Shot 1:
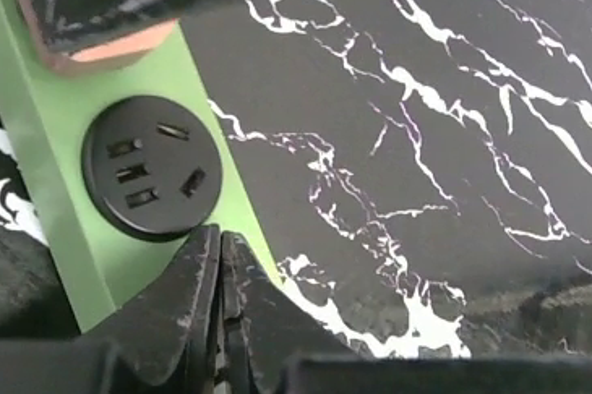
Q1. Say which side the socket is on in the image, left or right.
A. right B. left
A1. B

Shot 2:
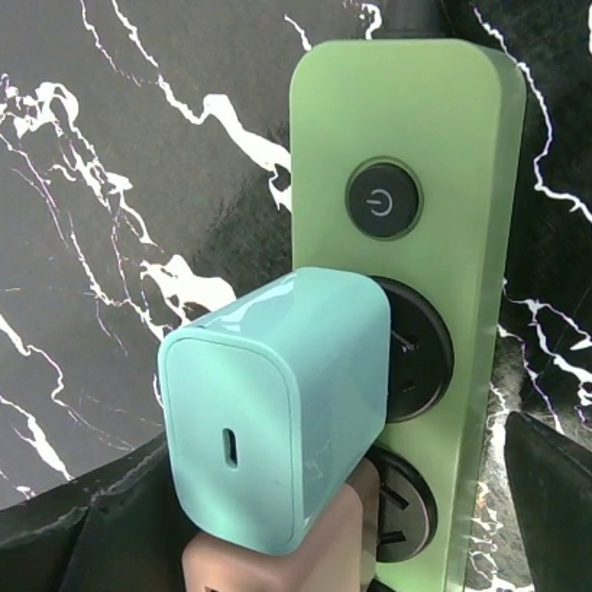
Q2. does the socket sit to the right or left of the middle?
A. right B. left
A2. A

